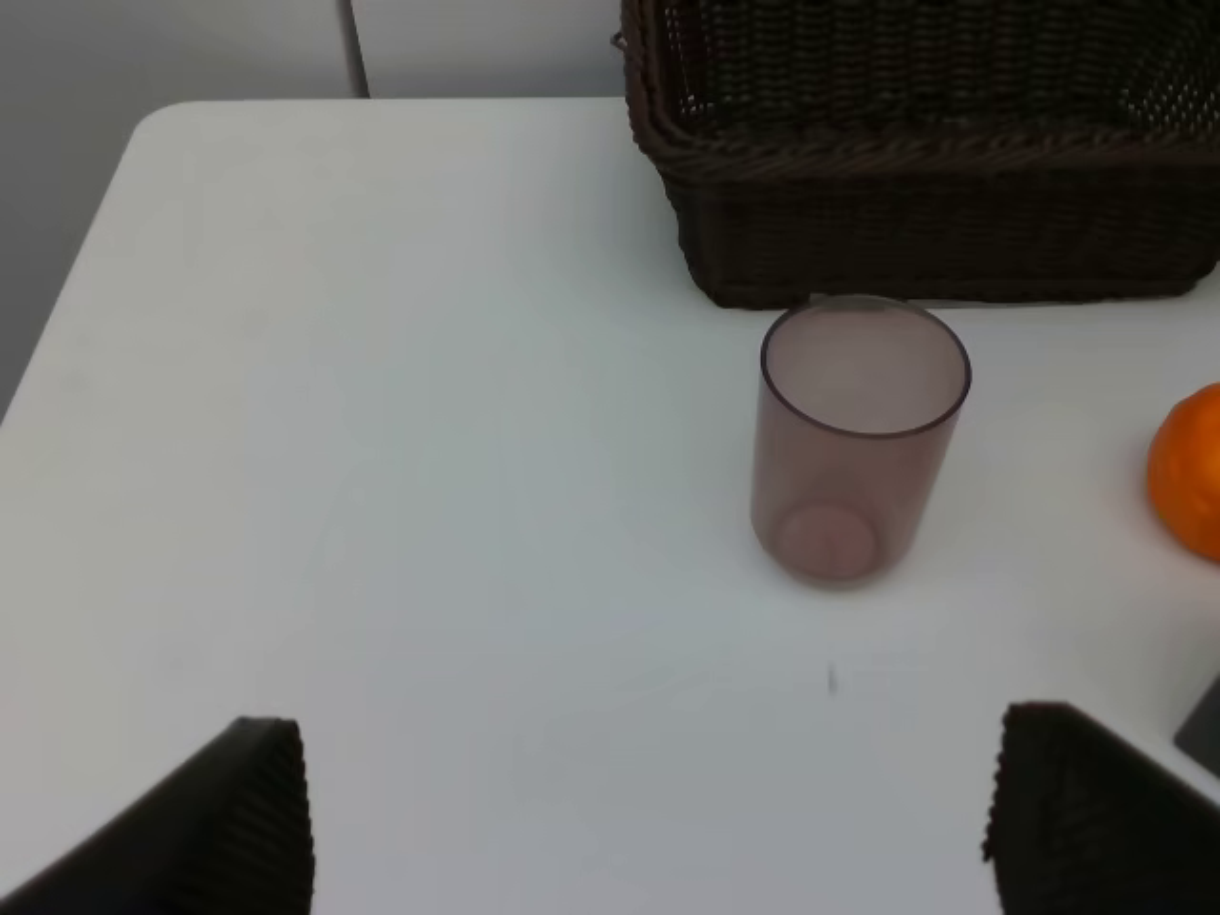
To pick up the translucent pink cup, how wide is it across (centimetres)? Answer: 6.3cm
How long is the translucent pink cup physically (centimetres)? Answer: 10.3cm
The dark basket seen at (984, 151) to the orange seen at (1184, 456), how far (centimetres)? Answer: 13.8cm
